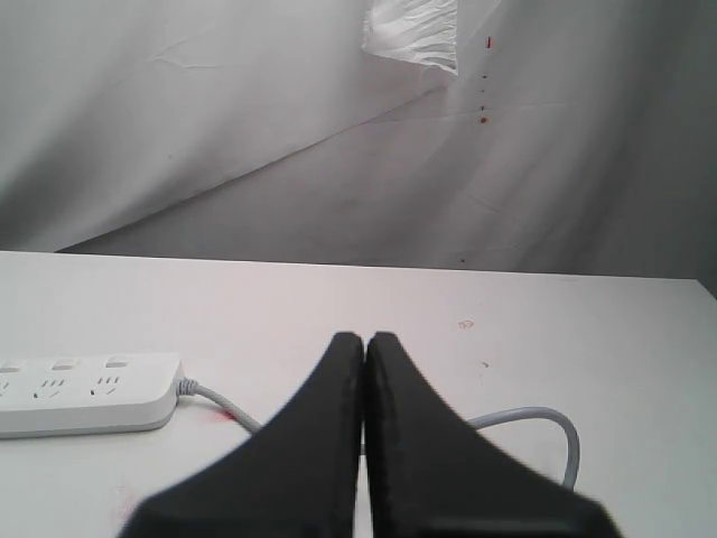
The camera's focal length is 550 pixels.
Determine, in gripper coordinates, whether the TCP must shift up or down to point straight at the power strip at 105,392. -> down
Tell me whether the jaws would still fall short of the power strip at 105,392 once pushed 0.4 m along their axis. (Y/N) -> N
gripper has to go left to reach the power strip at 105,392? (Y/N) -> Y
